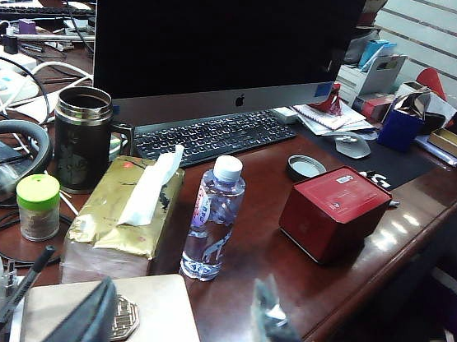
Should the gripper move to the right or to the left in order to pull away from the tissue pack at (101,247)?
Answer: right
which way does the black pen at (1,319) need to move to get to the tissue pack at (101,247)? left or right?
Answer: right
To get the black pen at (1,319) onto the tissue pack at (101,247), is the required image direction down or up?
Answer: up
